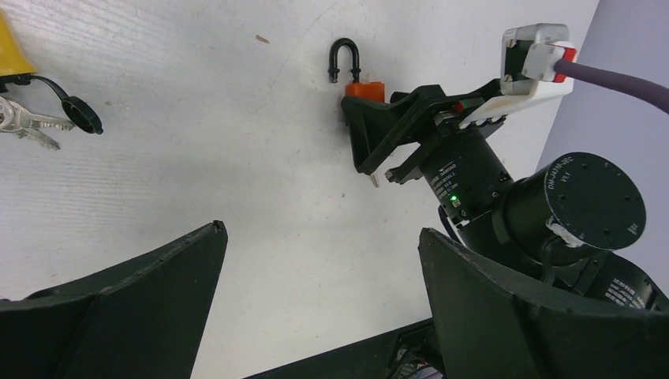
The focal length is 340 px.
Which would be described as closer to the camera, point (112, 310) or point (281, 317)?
point (112, 310)

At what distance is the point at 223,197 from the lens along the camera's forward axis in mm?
298

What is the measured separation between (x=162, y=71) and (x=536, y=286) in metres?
0.255

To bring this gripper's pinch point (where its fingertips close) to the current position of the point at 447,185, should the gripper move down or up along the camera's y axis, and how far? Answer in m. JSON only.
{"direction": "up", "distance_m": 0.023}

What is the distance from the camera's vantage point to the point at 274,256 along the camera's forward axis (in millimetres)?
356

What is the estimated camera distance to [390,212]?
0.461 m

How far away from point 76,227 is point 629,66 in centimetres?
95.7

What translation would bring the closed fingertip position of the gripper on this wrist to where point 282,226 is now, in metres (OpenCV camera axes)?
(-0.046, 0.016, 0.201)

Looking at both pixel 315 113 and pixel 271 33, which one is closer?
pixel 271 33

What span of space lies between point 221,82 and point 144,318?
0.715 ft

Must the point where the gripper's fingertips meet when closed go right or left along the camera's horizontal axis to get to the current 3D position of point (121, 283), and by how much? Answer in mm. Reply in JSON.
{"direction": "left", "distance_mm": 46}

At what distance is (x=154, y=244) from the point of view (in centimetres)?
27.2

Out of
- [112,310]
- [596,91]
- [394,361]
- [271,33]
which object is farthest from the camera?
[596,91]

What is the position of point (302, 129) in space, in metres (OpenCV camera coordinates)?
(-0.029, -0.061, 0.329)

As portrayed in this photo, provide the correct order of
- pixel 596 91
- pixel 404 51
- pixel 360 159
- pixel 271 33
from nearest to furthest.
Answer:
1. pixel 271 33
2. pixel 360 159
3. pixel 404 51
4. pixel 596 91

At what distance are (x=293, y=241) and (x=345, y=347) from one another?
222 mm

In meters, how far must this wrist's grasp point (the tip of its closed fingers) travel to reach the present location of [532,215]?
0.131

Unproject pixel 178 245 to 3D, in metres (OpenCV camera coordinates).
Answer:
(-0.052, 0.017, 0.115)

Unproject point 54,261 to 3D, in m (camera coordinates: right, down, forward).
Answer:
(-0.191, 0.047, 0.232)

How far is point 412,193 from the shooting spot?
1.582ft

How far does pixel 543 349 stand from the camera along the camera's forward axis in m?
0.061

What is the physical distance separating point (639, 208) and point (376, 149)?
16.8 cm

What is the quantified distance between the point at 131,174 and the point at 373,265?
325mm

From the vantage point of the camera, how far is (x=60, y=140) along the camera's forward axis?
21.4cm

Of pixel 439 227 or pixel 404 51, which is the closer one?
pixel 404 51

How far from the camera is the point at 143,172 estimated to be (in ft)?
0.823

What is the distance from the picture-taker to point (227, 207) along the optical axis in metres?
0.304
